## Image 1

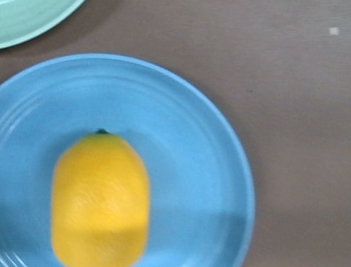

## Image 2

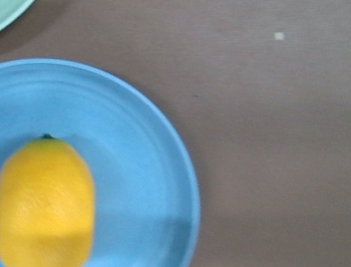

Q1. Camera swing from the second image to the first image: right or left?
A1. left

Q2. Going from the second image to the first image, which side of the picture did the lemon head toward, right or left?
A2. right

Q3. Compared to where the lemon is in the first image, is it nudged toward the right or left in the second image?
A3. left

